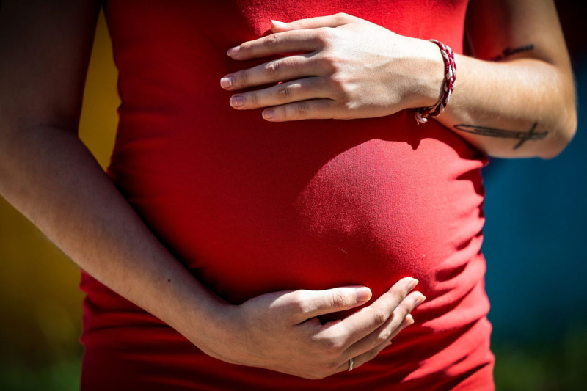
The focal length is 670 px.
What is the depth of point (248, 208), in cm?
48.2
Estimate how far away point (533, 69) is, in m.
0.581
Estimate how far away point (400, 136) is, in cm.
50.7
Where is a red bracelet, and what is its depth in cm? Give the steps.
Pixel: (445, 86)
Edge pixels: (425, 122), (452, 50)
Span in pixels = √((452 - 425)² + (122 - 50)²) = 77 px
Physical span ≈ 6.0 cm
Distance from the camera = focal length × physical span / span in pixels = 670 × 6.0 / 77 = 52.2 cm
